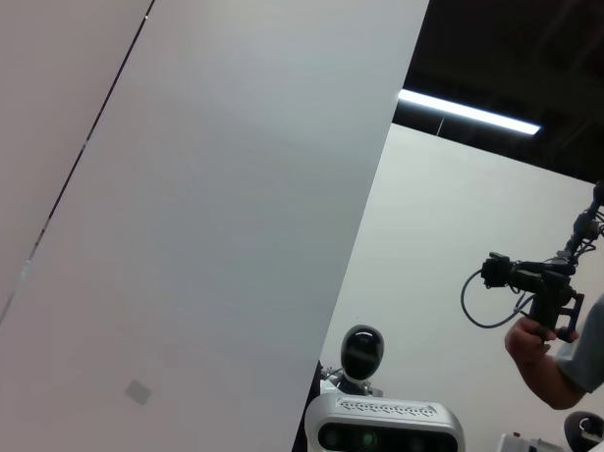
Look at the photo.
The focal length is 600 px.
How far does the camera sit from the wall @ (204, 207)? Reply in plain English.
Its depth is about 818 mm.
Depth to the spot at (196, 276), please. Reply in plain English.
It's roughly 789 mm from the lens.
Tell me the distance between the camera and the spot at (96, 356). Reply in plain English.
749 mm.
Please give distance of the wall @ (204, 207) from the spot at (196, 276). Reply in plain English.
Close to 97 mm.
